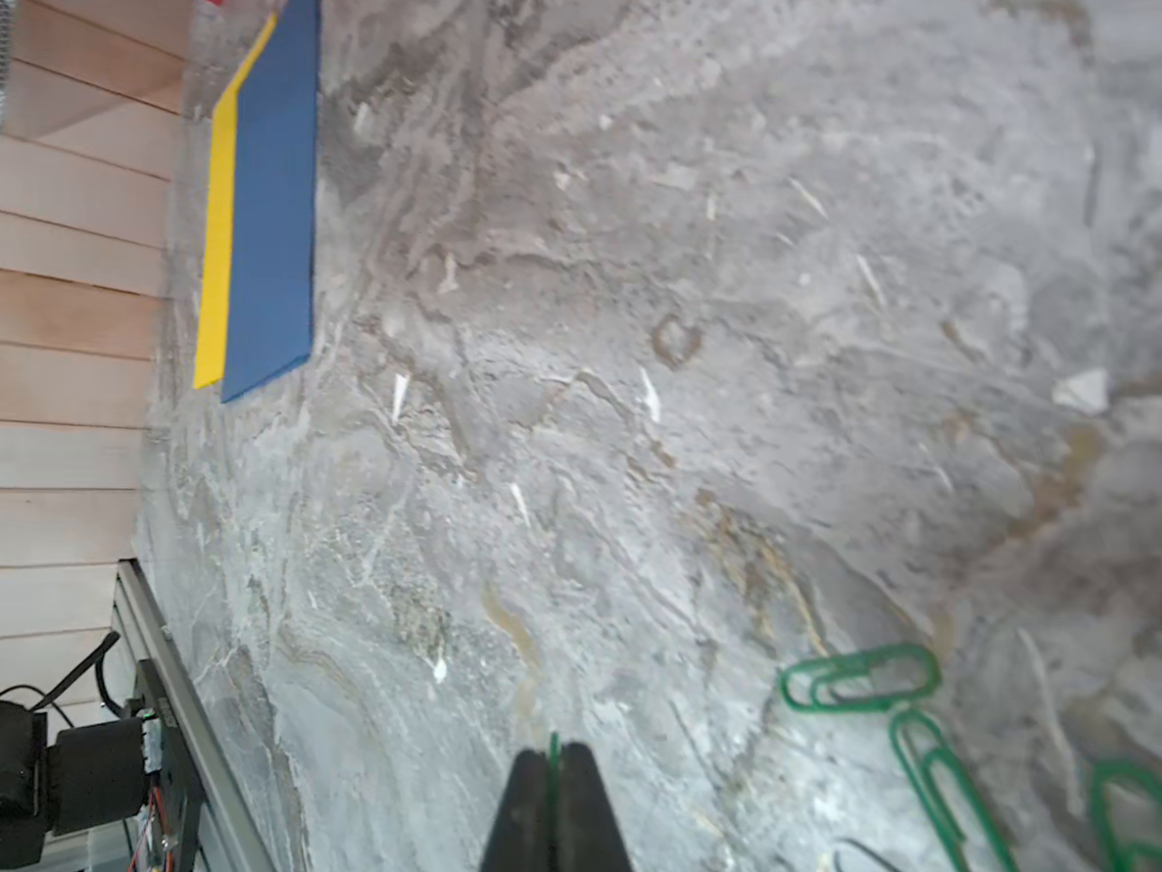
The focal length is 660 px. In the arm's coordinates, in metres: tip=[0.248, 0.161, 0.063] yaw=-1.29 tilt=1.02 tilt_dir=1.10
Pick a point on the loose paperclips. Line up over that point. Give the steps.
Loose paperclips: pixel (956, 815)
Where the gripper would land: (765, 719)
Error right in the picture ≈ 0.033 m
Error up in the picture ≈ -0.007 m
Picture right, in the arm's axes = (cos(yaw), sin(yaw)) = (cos(-1.29), sin(-1.29)) = (0.277, -0.961)
Picture up, in the arm's axes = (-sin(yaw), cos(yaw)) = (0.961, 0.277)
Move = error right × picture right + error up × picture up = 0.033 × (0.277, -0.961) + (-0.007) × (0.961, 0.277) = (0.002, -0.034) m
Target = tip + move = (0.248, 0.161) + (0.002, -0.034) = (0.250, 0.127) m
Length of the move = √(0.002² + (-0.034)²) = 0.034 m
Lined up already (within 0.02 m)? 0.034 ≥ 0.02, so no
